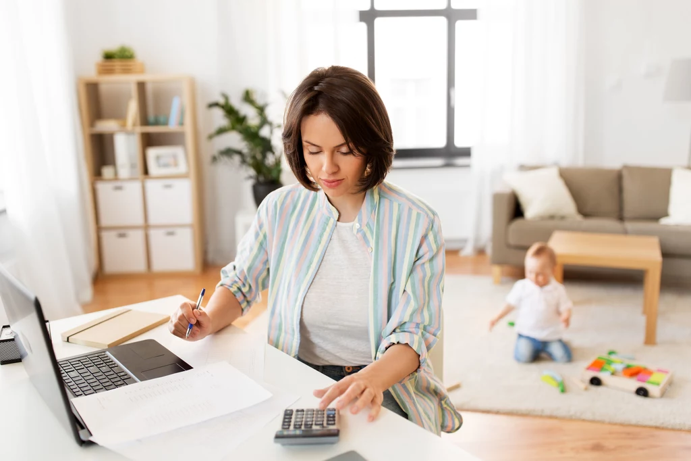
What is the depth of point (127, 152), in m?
4.238
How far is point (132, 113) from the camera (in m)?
4.180
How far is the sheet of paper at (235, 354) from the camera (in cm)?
130.0
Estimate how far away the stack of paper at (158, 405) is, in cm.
105.5
